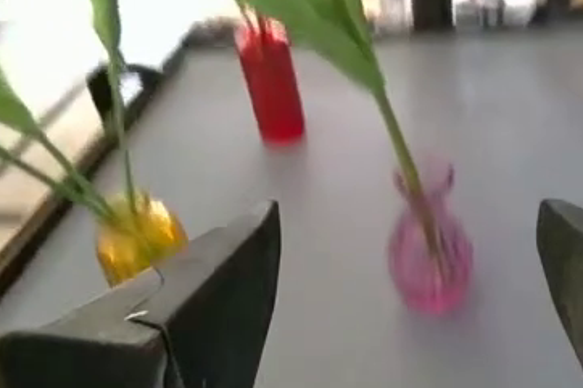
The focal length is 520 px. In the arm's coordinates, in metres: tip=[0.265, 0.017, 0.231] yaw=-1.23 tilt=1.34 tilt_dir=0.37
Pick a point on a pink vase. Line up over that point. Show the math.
Pink vase: at (429, 258)
Where the gripper would land: below the picture
Error right in the picture ≈ 0.015 m
Error up in the picture ≈ 0.168 m
Picture right, in the arm's axes = (cos(yaw), sin(yaw)) = (cos(-1.23), sin(-1.23)) = (0.334, -0.942)
Picture up, in the arm's axes = (-sin(yaw), cos(yaw)) = (0.942, 0.334)
Move = error right × picture right + error up × picture up = 0.015 × (0.334, -0.942) + 0.168 × (0.942, 0.334) = (0.163, 0.042) m
Goal = tip + move = (0.265, 0.017) + (0.163, 0.042) = (0.428, 0.059) m
Distance to move = √(0.163² + 0.042²) = 0.168 m
Lined up before moving (within 0.02 m)? 0.168 ≥ 0.02, so no
